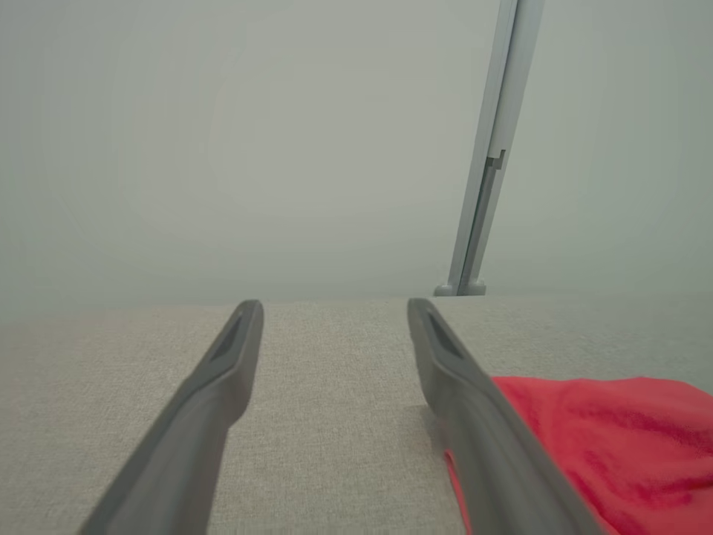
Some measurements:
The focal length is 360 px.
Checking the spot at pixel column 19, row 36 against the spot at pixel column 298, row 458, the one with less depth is the spot at pixel column 298, row 458.
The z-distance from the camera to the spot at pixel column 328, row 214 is 65.7 centimetres.
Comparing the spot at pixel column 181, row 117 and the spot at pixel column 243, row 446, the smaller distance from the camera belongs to the spot at pixel column 243, row 446.
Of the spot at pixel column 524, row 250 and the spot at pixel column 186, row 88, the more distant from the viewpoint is the spot at pixel column 524, row 250.
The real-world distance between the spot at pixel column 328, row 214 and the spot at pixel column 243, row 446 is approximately 48.2 centimetres.
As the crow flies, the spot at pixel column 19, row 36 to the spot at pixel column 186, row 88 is 22.8 centimetres.
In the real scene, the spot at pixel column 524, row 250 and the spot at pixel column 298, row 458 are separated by 69.3 centimetres, point to point.
